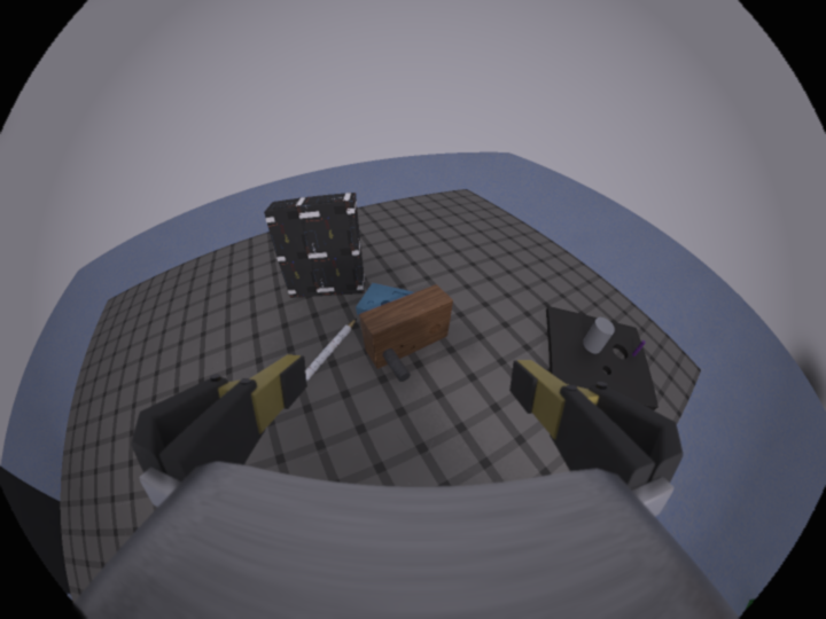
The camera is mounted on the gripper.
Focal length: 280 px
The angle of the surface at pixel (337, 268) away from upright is 0 deg.
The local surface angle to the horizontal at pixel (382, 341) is 90 deg.
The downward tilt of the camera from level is 44 deg.
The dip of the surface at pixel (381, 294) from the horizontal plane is 0 deg.
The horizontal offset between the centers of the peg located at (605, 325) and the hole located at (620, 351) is 2 inches.
